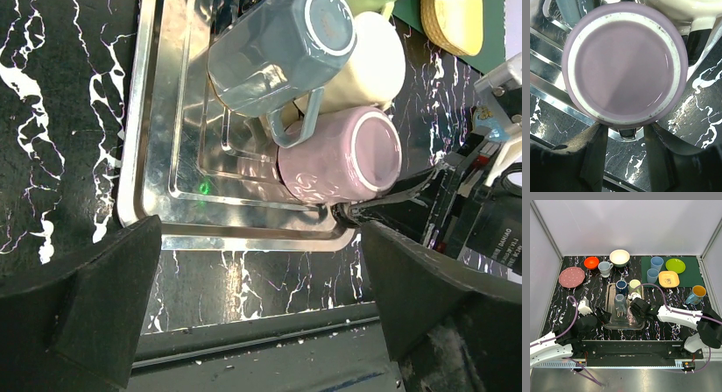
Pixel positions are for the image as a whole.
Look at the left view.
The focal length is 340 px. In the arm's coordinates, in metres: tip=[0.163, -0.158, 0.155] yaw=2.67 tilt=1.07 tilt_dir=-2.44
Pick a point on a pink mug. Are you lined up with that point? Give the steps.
Pink mug: at (341, 159)
Where the gripper would land, going straight down: (156, 219)
Offset right in the picture ≈ 0.124 m
Offset up in the picture ≈ 0.051 m
Picture right, in the arm's axes = (cos(yaw), sin(yaw)) = (cos(2.67), sin(2.67)) = (-0.891, 0.454)
Picture up, in the arm's axes = (-sin(yaw), cos(yaw)) = (-0.454, -0.891)
Move = offset right × picture right + offset up × picture up = 0.124 × (-0.891, 0.454) + 0.051 × (-0.454, -0.891) = (-0.134, 0.011) m
New position = tip + move = (0.163, -0.158) + (-0.134, 0.011) = (0.029, -0.147) m
Length of the move = √((-0.134)² + 0.011²) = 0.134 m
Lined up (within 0.02 m)? 0.134 ≥ 0.02, so no
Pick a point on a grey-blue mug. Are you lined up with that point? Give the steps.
Grey-blue mug: at (275, 50)
Where the gripper would land, going straight down: (156, 219)
Offset right in the picture ≈ 0.049 m
Offset up in the picture ≈ 0.117 m
Picture right, in the arm's axes = (cos(yaw), sin(yaw)) = (cos(2.67), sin(2.67)) = (-0.891, 0.454)
Picture up, in the arm's axes = (-sin(yaw), cos(yaw)) = (-0.454, -0.891)
Move = offset right × picture right + offset up × picture up = 0.049 × (-0.891, 0.454) + 0.117 × (-0.454, -0.891) = (-0.097, -0.082) m
New position = tip + move = (0.163, -0.158) + (-0.097, -0.082) = (0.066, -0.240) m
Length of the move = √((-0.097)² + (-0.082)²) = 0.127 m
Lined up (within 0.02 m)? 0.127 ≥ 0.02, so no
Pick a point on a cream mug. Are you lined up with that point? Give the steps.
Cream mug: at (371, 68)
Where the gripper would land, going straight down: (156, 219)
Offset right in the picture ≈ 0.155 m
Offset up in the picture ≈ 0.133 m
Picture right, in the arm's axes = (cos(yaw), sin(yaw)) = (cos(2.67), sin(2.67)) = (-0.891, 0.454)
Picture up, in the arm's axes = (-sin(yaw), cos(yaw)) = (-0.454, -0.891)
Move = offset right × picture right + offset up × picture up = 0.155 × (-0.891, 0.454) + 0.133 × (-0.454, -0.891) = (-0.198, -0.048) m
New position = tip + move = (0.163, -0.158) + (-0.198, -0.048) = (-0.035, -0.206) m
Length of the move = √((-0.198)² + (-0.048)²) = 0.204 m
Lined up (within 0.02 m)? 0.204 ≥ 0.02, so no
